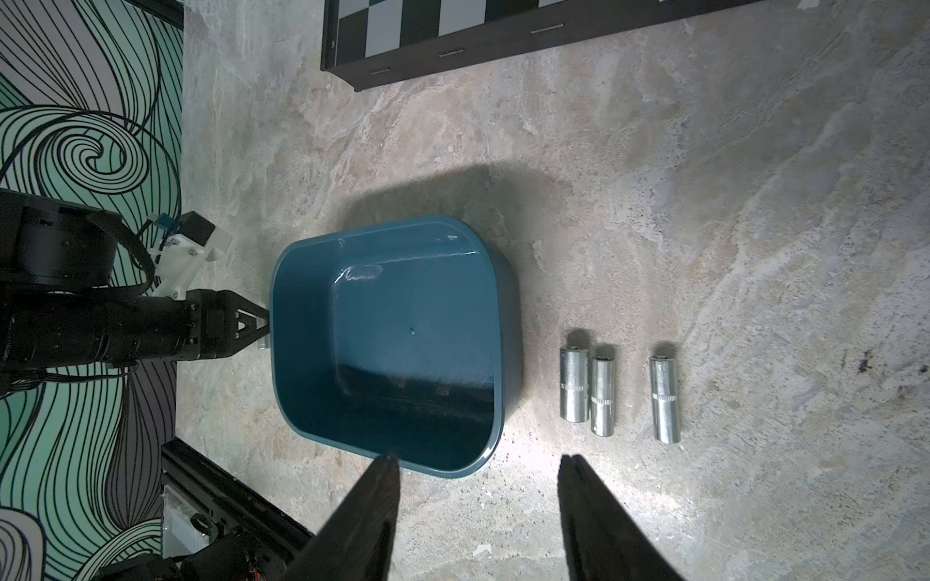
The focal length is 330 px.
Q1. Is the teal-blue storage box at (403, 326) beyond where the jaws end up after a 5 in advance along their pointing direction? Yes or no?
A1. yes

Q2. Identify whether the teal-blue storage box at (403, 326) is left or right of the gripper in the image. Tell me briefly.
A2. The teal-blue storage box at (403, 326)? left.

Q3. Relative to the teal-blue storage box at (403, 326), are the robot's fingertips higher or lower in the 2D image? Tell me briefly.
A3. In the 2D image, the robot's fingertips appear lower than the teal-blue storage box at (403, 326).

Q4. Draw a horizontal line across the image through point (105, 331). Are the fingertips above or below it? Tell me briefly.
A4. The fingertips appear below point (105, 331) in the image.

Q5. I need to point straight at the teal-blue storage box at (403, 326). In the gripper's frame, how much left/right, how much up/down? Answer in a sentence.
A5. You'd move 2.6 in to the left and 3.1 in down.

